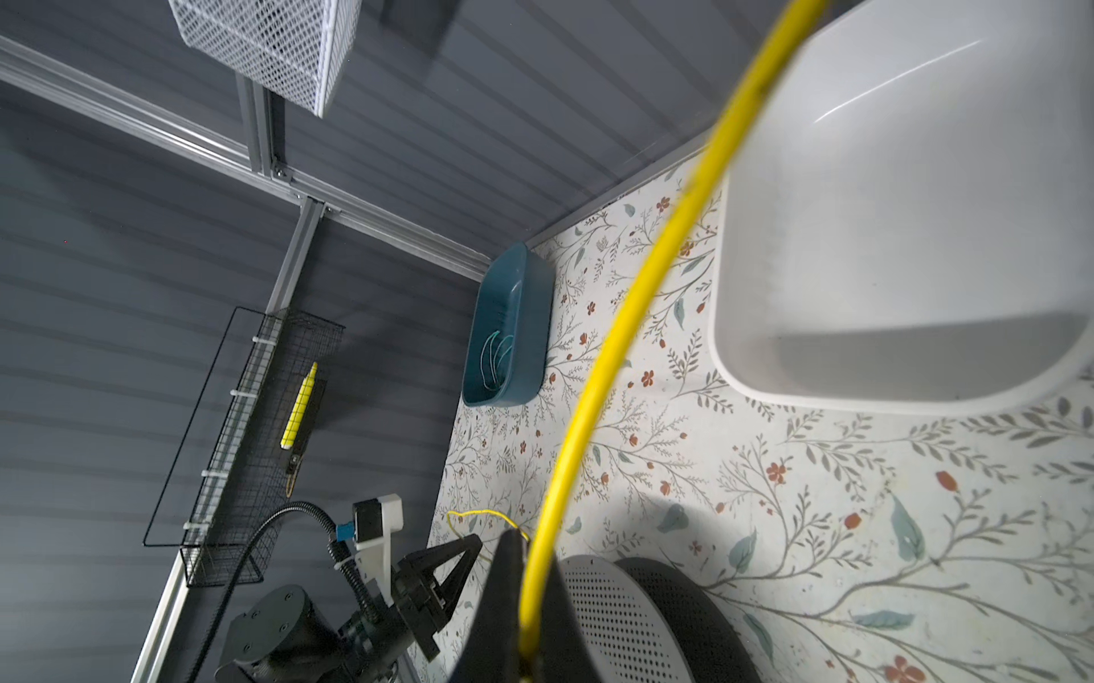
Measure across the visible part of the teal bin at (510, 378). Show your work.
Real size ≈ 24.6 cm
Opposite edges: (499, 406), (522, 243)
Size in pixels = √((522 - 499)² + (406 - 243)²) = 165 px
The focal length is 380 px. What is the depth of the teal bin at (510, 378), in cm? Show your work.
Distance = focal length · real size / size in pixels = 380 · 24.6 / 165 = 56.7 cm
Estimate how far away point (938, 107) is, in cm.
24.7
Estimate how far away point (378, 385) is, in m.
0.787
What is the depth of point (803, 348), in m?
0.276
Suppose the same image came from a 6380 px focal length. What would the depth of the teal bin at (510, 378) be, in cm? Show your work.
Distance = focal length · real size / size in pixels = 6380 · 24.6 / 165 = 951.2 cm
